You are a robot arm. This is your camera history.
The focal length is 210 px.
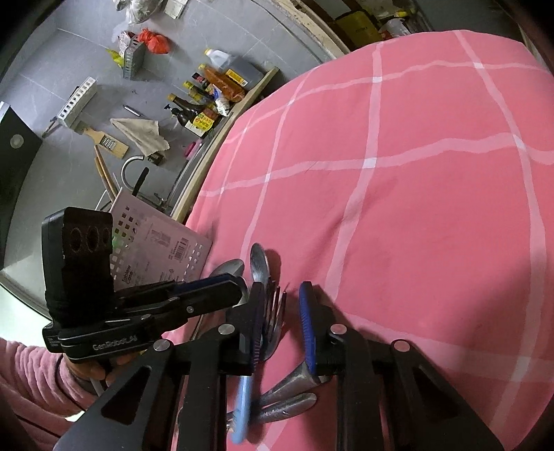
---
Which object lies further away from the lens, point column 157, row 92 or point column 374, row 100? point column 157, row 92
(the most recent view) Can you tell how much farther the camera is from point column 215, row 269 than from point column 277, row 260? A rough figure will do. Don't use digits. seven centimetres
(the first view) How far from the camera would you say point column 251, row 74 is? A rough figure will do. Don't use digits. sixty-one centimetres
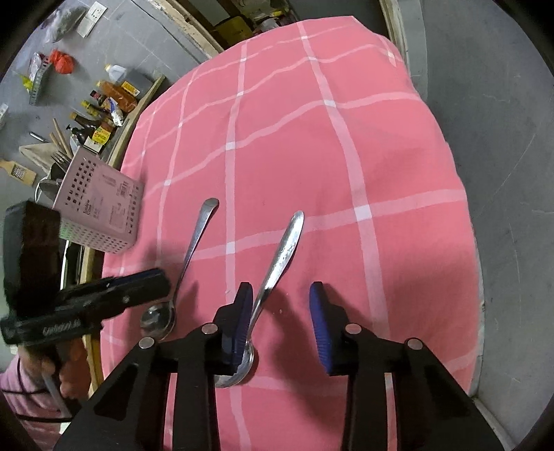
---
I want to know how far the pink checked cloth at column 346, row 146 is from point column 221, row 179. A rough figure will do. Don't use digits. eleven centimetres
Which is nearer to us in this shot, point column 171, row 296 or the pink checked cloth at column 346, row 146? the pink checked cloth at column 346, row 146
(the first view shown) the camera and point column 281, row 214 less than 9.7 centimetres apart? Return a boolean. false
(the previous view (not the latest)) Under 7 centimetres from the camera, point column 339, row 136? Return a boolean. false
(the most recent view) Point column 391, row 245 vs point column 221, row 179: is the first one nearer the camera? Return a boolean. true
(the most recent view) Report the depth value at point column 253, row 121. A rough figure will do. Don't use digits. nineteen centimetres
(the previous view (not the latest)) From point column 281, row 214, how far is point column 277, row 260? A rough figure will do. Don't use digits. four centimetres
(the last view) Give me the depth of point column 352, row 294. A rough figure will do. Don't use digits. eleven centimetres
